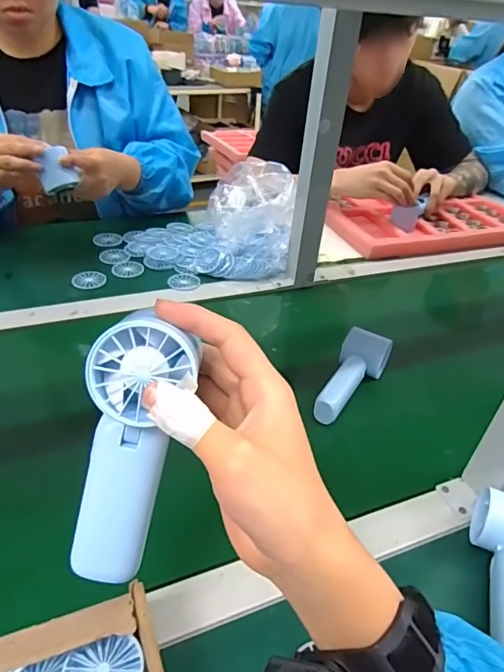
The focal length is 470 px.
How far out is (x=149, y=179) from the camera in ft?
2.849

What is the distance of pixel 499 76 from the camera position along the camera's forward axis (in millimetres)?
1151

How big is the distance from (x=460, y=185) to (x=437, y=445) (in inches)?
30.08

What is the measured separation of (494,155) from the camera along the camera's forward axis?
3.780 feet

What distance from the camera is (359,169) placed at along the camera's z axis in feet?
2.959

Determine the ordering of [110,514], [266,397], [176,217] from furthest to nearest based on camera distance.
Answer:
[176,217] → [110,514] → [266,397]

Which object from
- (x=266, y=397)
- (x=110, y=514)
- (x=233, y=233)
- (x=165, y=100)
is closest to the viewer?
(x=266, y=397)

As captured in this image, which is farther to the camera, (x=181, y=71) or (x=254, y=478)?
(x=181, y=71)

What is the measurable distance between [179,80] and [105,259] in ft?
7.135

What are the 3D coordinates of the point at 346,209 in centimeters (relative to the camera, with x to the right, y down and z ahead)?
(20.1, -26.8, 99.9)

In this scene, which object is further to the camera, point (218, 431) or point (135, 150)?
point (135, 150)

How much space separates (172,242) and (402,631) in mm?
733

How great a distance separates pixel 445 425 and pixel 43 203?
0.777 metres

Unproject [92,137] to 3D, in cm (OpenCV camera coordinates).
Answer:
(-28.8, -35.9, 85.1)

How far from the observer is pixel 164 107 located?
0.916 meters

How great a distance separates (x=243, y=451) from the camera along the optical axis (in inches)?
8.10

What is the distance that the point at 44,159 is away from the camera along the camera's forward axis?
0.668 m

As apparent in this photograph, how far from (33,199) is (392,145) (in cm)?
86.7

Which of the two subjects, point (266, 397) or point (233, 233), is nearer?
point (266, 397)

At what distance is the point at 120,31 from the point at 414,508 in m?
0.889

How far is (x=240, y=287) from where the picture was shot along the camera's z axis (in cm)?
77.5

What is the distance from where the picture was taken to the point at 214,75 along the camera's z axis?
2.586 m

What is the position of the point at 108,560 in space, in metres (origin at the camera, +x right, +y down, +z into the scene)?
(-0.081, 0.127, 0.266)
